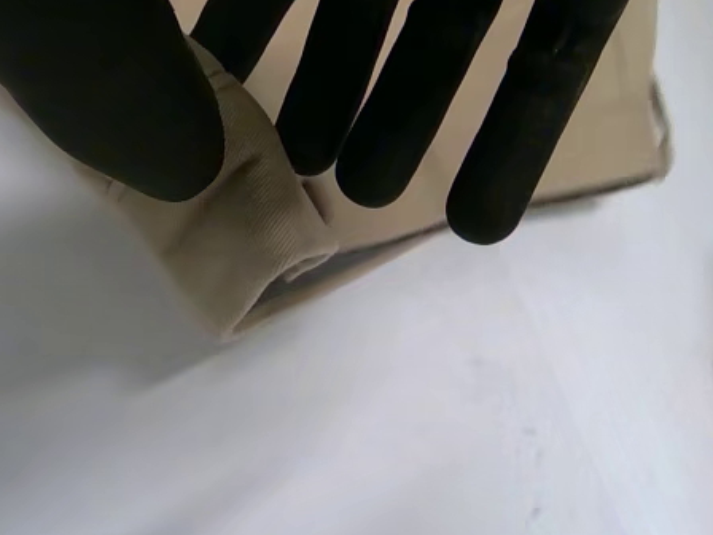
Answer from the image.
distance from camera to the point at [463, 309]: 0.303 m
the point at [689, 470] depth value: 0.379 m
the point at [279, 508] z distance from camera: 0.219 m
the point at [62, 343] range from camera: 0.189 m
